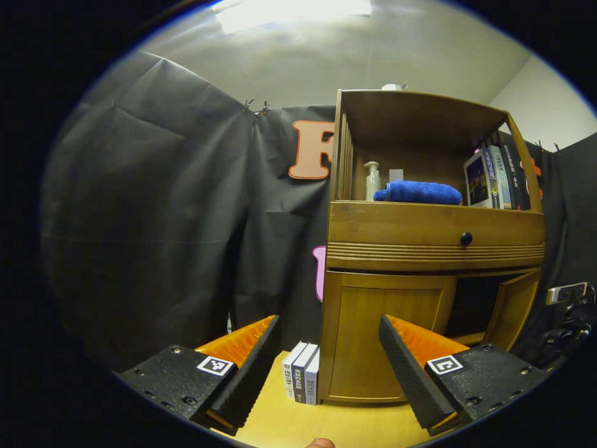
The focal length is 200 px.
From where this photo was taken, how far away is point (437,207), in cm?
About 31.1 centimeters
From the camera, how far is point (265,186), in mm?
About 821 millimeters
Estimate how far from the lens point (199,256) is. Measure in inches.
About 22.1 inches
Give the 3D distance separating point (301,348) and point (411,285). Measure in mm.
About 467 millimeters
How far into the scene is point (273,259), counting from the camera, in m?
About 0.776 meters
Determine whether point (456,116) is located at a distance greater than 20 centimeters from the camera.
Yep
